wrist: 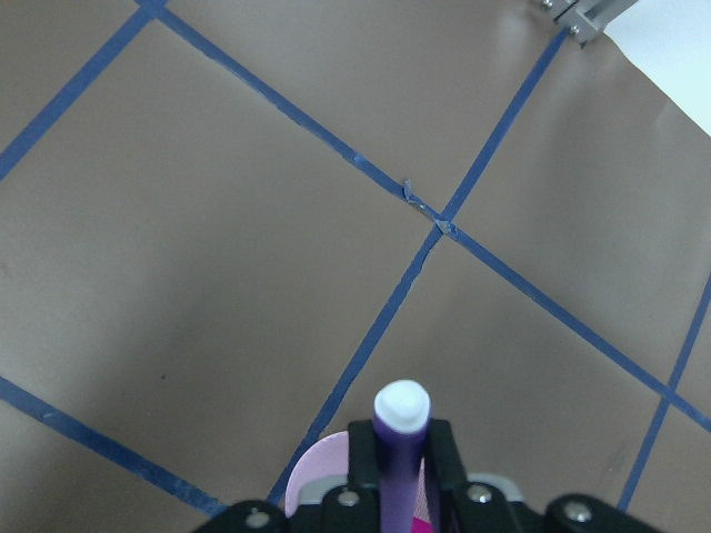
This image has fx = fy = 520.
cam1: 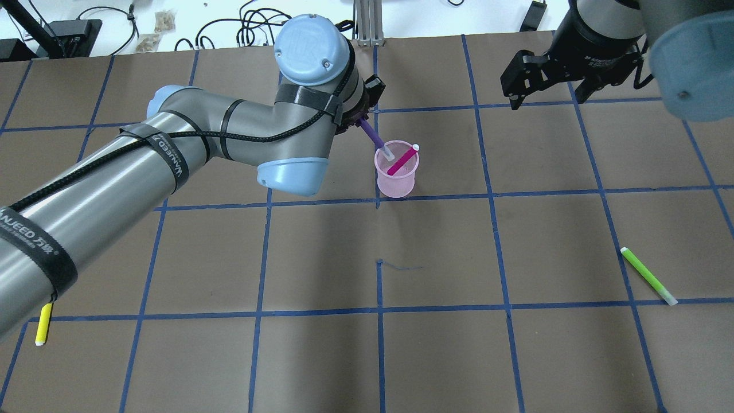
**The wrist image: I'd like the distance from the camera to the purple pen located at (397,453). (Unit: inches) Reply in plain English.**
Looking through the camera, the purple pen located at (397,453) is about 5.4 inches away.

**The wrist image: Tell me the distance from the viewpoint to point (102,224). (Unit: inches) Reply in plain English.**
The z-distance from the camera to point (102,224) is 12.3 inches.

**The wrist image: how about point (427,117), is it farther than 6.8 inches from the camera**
yep

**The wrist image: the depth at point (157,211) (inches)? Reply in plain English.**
The camera sees point (157,211) at a depth of 12.7 inches.

